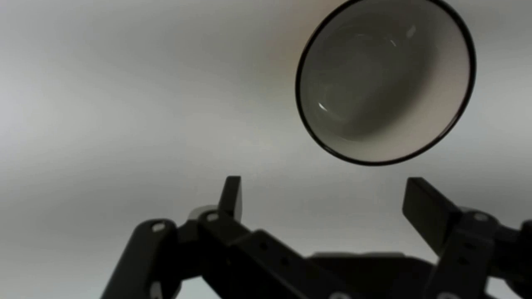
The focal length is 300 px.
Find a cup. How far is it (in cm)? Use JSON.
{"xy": [374, 83], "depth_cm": 24.1}
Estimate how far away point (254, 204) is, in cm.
28.9
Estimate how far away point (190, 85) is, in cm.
25.8
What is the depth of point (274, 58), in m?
0.246
